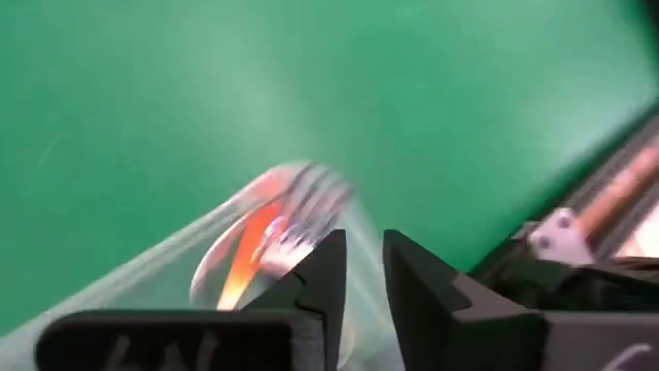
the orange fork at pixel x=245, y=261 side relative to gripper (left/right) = left
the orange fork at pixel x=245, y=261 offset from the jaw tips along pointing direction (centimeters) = 7.5
